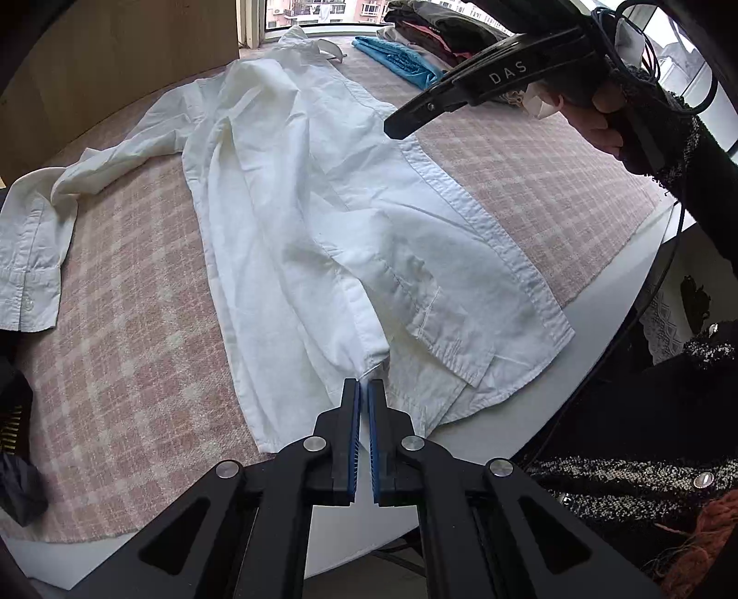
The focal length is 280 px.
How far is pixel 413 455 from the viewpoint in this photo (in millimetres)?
71

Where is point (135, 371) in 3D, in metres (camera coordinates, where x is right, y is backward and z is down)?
(-0.167, -0.152, 0.044)

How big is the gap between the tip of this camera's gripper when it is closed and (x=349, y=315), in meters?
0.034

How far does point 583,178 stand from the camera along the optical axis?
0.333 meters

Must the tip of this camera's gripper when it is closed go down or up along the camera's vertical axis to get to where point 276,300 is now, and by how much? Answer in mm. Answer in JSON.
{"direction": "up", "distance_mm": 41}

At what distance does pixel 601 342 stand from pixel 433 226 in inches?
8.82

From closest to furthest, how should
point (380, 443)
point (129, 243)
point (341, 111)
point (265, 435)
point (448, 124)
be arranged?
point (380, 443) → point (265, 435) → point (129, 243) → point (341, 111) → point (448, 124)

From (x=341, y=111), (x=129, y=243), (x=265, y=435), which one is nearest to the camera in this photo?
(x=265, y=435)

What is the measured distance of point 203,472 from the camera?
0.141 metres

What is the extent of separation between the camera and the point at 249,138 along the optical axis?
7.53 inches

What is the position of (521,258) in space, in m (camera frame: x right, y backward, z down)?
(0.139, -0.225, -0.048)

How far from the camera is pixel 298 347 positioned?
0.508 ft

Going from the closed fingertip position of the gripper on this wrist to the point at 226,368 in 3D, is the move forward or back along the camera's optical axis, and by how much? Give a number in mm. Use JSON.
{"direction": "forward", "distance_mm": 36}

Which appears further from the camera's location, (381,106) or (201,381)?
(381,106)

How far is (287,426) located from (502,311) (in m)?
0.176

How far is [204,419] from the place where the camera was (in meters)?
0.153

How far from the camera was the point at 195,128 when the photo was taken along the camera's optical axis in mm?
208

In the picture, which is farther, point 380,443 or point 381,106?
point 381,106

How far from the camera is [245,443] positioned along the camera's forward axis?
15.3 centimetres

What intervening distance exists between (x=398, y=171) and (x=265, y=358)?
0.650ft

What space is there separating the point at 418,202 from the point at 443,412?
167mm

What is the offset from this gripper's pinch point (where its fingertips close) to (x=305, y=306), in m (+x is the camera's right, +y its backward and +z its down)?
(-0.031, -0.011, -0.037)

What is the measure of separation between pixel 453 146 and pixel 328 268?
0.247 metres

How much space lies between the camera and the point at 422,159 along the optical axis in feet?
0.823

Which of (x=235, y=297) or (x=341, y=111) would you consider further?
(x=341, y=111)

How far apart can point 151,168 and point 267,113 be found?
0.144 m

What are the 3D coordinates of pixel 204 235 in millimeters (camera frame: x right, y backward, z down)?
(-126, -190, -59)
